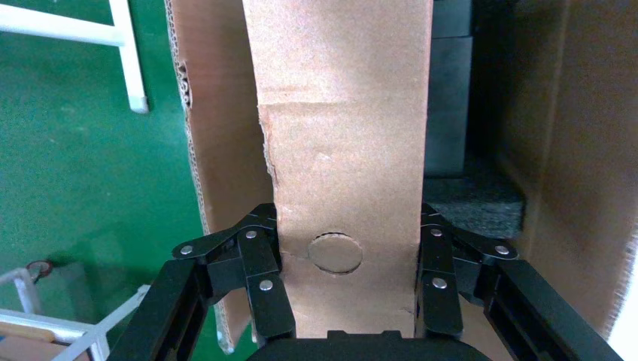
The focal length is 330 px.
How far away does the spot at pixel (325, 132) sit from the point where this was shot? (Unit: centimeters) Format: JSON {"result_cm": 11.2}
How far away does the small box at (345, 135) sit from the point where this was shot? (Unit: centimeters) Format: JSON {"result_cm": 11.2}
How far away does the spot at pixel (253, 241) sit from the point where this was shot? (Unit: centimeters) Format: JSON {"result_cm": 12.1}
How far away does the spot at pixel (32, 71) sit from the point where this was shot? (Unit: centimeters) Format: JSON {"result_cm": 128.5}
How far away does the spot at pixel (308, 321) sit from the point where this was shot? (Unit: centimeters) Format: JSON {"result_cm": 14.1}
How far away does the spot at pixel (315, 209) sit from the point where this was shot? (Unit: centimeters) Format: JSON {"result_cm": 12.3}
